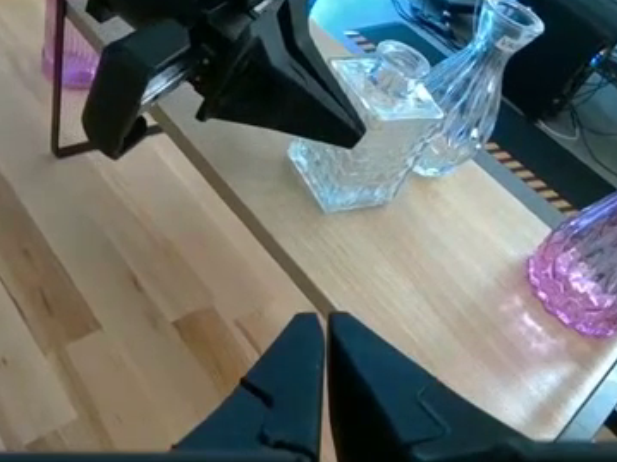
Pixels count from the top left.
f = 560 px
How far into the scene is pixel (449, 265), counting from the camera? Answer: Maybe 33.4 centimeters.
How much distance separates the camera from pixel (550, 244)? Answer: I'd estimate 34.6 centimeters.
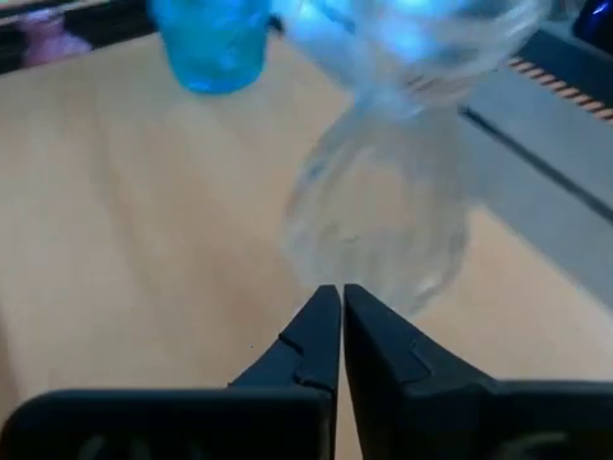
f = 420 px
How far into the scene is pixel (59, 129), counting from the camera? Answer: Maybe 21.1 centimeters.
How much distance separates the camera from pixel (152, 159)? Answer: I'd estimate 20.3 centimeters.
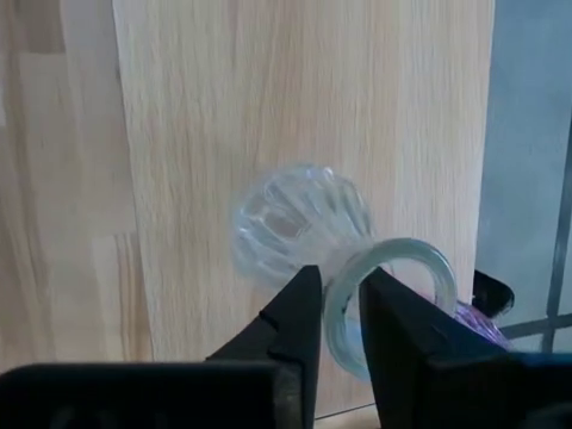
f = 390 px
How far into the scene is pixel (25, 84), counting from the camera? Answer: Maybe 28.2 centimeters.
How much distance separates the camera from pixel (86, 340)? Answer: I'd estimate 33.0 centimeters.
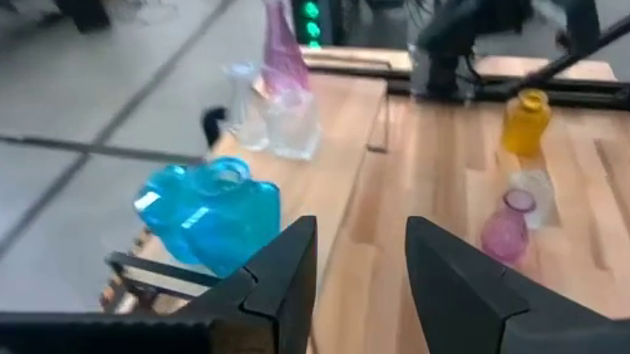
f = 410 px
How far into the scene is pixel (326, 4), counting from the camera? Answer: Maybe 191.6 centimeters.
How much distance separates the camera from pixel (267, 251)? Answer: I'd estimate 8.3 centimeters.
